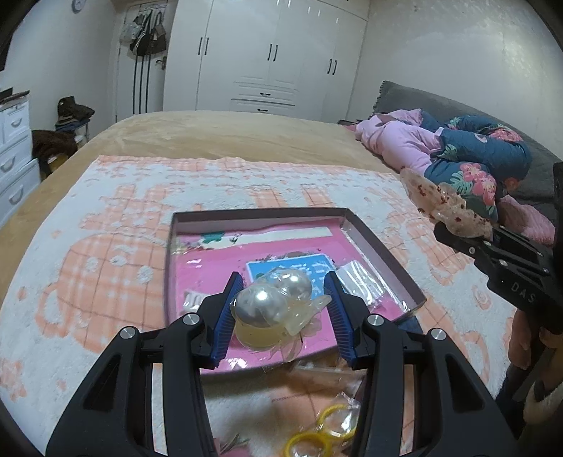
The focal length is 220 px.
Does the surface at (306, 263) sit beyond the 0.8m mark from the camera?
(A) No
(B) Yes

(A)

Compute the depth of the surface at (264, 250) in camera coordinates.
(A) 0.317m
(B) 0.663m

(A)

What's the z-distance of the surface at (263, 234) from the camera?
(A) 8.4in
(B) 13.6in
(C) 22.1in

(B)

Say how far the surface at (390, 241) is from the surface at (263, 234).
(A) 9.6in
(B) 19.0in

(A)

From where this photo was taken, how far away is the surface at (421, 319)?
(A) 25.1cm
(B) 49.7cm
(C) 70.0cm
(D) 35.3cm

(A)

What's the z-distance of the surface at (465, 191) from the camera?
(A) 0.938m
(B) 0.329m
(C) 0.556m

(C)

